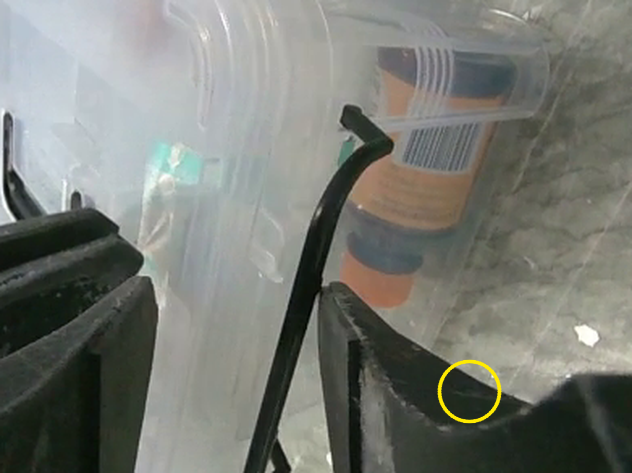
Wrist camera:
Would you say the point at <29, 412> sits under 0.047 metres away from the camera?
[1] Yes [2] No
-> [2] No
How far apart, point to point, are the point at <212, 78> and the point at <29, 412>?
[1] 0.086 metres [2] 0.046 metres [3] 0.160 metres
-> [1] 0.086 metres
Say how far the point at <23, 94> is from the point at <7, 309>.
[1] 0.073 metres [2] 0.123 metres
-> [2] 0.123 metres
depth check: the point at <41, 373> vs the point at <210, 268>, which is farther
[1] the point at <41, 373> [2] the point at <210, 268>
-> [2] the point at <210, 268>
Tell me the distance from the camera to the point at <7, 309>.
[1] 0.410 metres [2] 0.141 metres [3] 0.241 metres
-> [2] 0.141 metres
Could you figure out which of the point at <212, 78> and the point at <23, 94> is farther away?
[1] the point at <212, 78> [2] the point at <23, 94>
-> [2] the point at <23, 94>
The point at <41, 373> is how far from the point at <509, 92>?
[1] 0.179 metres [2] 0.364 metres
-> [1] 0.179 metres
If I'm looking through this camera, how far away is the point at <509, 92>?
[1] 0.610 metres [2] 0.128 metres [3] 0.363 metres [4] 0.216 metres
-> [4] 0.216 metres
